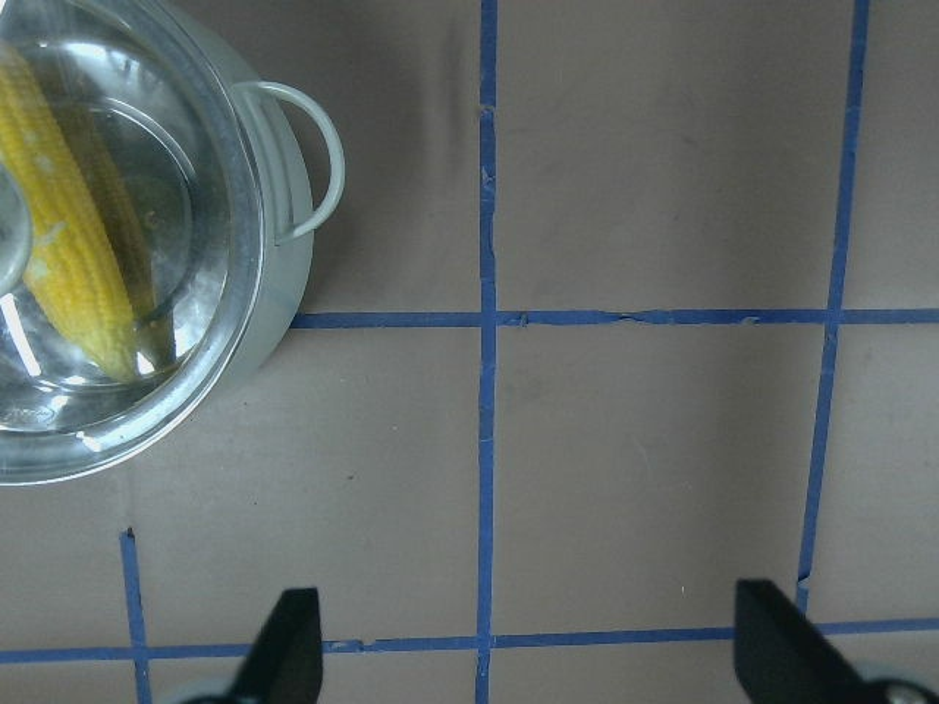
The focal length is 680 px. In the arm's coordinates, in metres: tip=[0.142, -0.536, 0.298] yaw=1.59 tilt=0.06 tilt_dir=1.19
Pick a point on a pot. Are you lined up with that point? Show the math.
Pot: at (286, 279)
Spot straight below the gripper: (465, 378)
Gap right in the image ≈ -0.095 m
Gap up in the image ≈ 0.071 m
Image right, in the arm's axes = (cos(yaw), sin(yaw)) = (cos(1.59), sin(1.59)) = (-0.019, 1.000)
Image up, in the arm's axes = (-sin(yaw), cos(yaw)) = (-1.000, -0.019)
Move = gap right × image right + gap up × image up = -0.095 × (-0.019, 1.000) + 0.071 × (-1.000, -0.019) = (-0.069, -0.096) m
Goal = tip + move = (0.142, -0.536) + (-0.069, -0.096) = (0.073, -0.632) m
Length of the move = √((-0.069)² + (-0.096)²) = 0.118 m
Lined up (within 0.02 m)? 0.118 ≥ 0.02, so no
